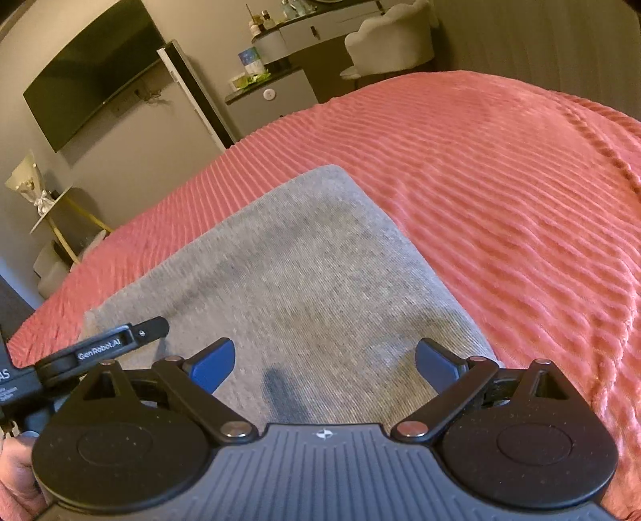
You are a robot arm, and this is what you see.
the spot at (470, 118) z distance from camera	302 mm
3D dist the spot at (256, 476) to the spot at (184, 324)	194 mm
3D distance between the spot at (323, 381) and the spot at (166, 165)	2083 mm
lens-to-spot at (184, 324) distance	210 mm
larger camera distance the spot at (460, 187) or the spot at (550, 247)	the spot at (460, 187)
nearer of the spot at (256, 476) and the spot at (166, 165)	the spot at (256, 476)
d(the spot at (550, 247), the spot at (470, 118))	221 mm
